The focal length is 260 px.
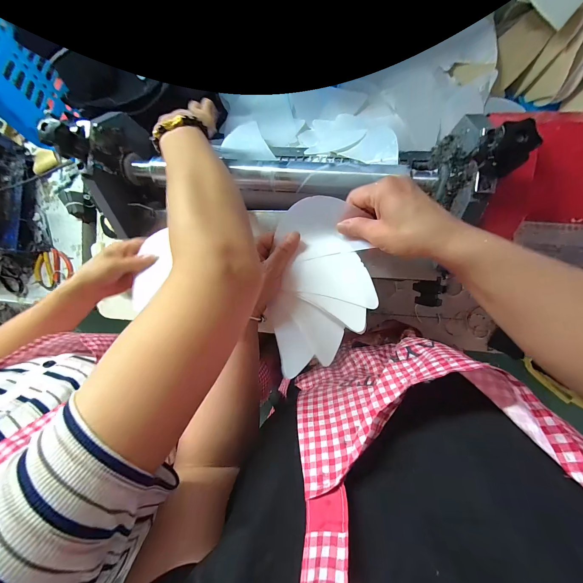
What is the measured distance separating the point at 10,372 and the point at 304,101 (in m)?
0.652

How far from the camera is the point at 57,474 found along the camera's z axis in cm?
14.4

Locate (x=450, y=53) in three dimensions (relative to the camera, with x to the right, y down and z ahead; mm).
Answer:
(307, -460, 498)

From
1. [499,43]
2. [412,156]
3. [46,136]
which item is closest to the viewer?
[46,136]

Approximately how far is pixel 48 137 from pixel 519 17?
30.33 inches

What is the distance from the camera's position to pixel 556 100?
1.563ft

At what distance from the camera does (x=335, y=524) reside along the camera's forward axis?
0.149 m

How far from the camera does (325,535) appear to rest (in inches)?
5.82

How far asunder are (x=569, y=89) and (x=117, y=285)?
844mm

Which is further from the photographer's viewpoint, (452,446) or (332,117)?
(332,117)

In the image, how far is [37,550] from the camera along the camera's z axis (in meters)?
0.133

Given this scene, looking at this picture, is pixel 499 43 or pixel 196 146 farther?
pixel 499 43

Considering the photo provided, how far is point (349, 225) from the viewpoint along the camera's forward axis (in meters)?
0.300

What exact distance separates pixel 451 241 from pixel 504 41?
553 mm

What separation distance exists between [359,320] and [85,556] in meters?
0.275

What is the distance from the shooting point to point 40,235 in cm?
69.3

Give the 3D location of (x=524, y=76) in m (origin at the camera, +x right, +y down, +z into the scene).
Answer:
(0.445, -0.411, 0.493)

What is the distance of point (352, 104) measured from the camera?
20.18 inches

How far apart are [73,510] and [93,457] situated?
2.6cm

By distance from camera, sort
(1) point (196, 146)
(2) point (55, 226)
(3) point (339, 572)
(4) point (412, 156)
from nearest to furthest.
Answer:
(3) point (339, 572), (1) point (196, 146), (4) point (412, 156), (2) point (55, 226)

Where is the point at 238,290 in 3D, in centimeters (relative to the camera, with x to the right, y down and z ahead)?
(-4.1, 0.0, 19.8)

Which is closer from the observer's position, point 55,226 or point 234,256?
point 234,256

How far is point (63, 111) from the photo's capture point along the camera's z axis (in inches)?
20.64
